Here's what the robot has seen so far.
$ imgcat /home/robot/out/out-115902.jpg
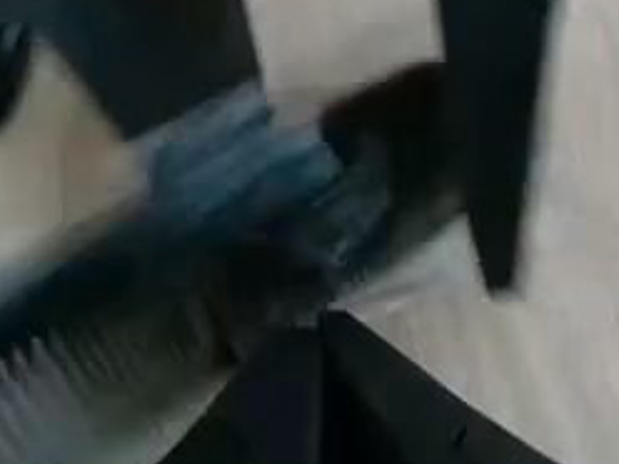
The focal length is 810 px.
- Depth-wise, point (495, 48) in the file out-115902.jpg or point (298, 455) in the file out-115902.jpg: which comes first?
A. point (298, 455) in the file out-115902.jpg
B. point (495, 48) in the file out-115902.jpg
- A
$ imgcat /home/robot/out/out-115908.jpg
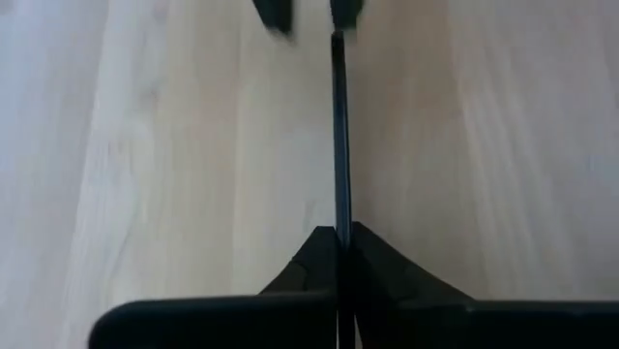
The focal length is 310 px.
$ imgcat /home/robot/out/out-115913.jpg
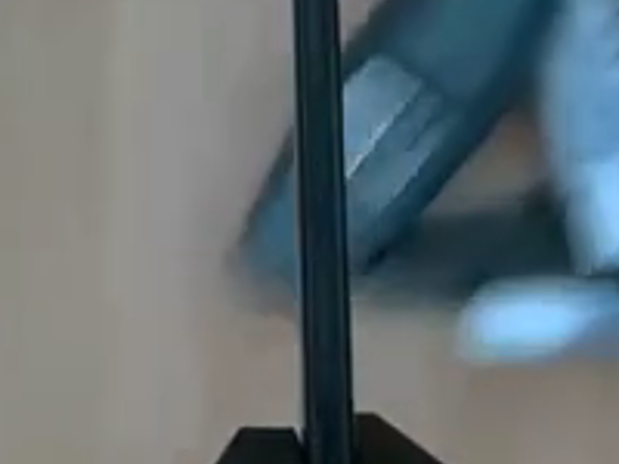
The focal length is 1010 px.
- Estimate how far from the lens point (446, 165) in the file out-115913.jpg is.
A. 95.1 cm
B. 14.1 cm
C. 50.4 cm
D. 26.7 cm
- D
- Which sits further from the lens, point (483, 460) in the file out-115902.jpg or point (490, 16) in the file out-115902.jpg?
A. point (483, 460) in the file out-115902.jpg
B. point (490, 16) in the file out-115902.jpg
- B
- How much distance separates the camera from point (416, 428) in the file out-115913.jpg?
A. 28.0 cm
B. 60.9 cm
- A
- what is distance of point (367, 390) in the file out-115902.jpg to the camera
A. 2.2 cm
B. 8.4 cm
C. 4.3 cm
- B
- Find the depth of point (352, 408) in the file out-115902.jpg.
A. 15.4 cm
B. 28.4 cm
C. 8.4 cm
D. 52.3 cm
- C
